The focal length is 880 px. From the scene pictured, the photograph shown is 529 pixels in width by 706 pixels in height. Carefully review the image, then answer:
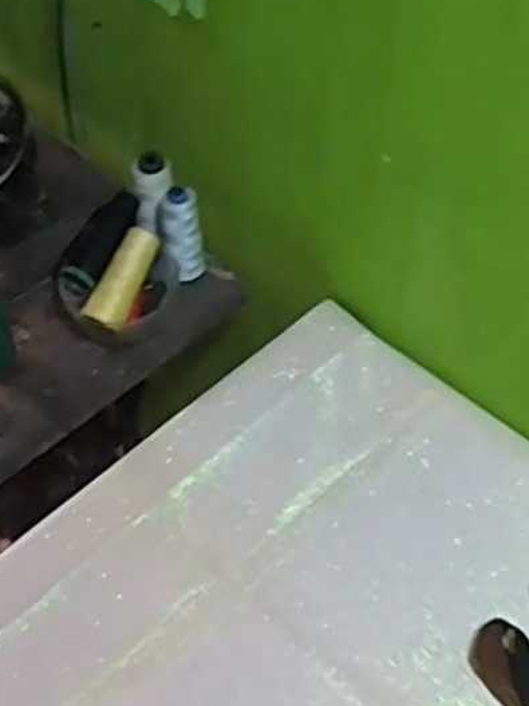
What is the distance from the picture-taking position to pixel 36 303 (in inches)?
36.41

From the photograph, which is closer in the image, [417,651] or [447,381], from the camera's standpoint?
[417,651]

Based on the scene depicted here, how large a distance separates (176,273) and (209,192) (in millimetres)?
188

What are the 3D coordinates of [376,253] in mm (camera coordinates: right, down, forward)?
(110, -98, 879)

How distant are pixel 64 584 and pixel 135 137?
559 millimetres

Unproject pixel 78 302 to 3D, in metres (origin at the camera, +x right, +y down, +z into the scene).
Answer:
(-0.190, -0.052, 0.879)

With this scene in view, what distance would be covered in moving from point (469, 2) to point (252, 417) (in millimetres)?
407

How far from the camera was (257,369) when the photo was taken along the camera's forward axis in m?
0.875

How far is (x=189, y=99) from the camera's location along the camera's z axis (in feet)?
3.262

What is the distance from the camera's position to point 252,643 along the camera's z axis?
71.0 centimetres

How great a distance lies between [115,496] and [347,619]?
0.742 feet

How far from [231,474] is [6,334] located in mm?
265

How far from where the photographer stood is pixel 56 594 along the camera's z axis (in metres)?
0.718

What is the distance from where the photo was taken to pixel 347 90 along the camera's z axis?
2.481 ft

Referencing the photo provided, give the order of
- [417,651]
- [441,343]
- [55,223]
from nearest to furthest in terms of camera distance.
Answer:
[417,651], [441,343], [55,223]

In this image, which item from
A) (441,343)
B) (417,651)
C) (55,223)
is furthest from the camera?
(55,223)

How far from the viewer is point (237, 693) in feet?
2.232

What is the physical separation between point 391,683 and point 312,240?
47.3cm

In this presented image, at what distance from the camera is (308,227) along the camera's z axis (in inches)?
38.03

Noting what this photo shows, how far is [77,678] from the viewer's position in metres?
0.689

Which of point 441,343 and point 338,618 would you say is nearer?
point 338,618

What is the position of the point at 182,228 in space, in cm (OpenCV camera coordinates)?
(-8.6, -13.0, 91.1)

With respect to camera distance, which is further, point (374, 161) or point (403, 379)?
point (403, 379)
